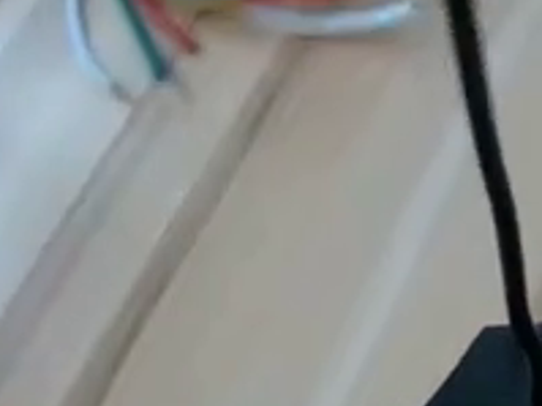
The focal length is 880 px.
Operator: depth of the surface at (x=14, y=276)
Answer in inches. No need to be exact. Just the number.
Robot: 12
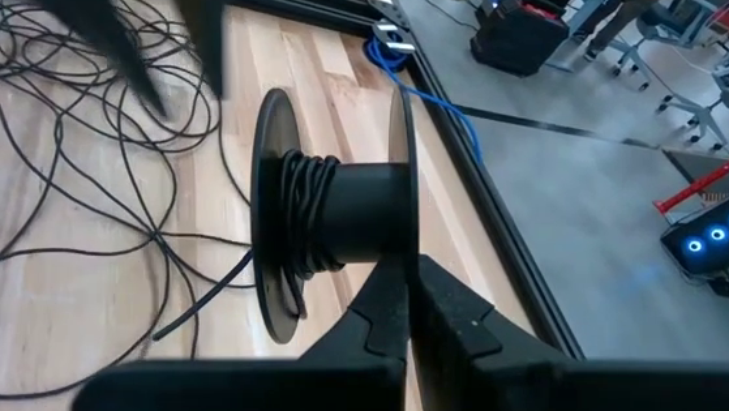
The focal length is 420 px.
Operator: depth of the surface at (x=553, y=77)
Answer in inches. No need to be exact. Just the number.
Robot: 123
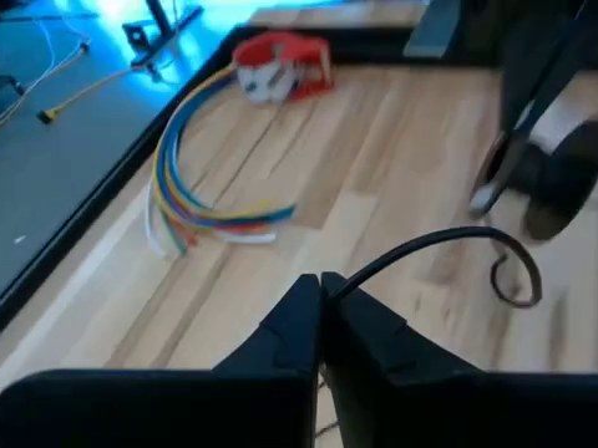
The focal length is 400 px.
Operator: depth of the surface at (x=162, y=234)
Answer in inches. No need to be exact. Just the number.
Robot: 17
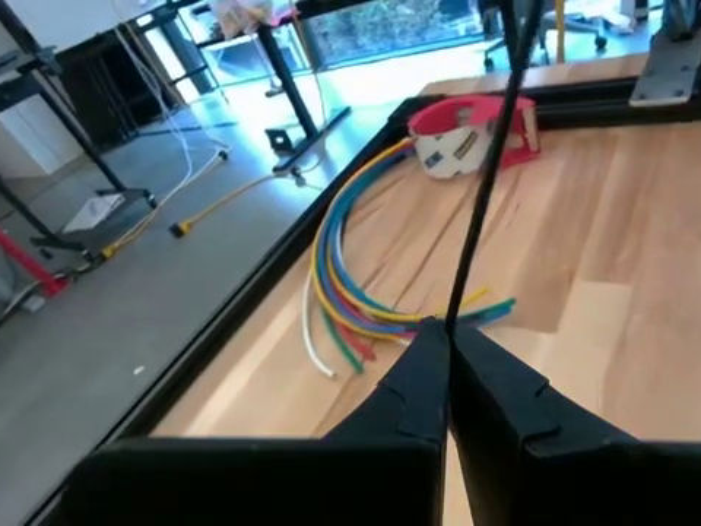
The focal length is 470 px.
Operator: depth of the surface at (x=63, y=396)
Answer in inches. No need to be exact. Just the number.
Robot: 77
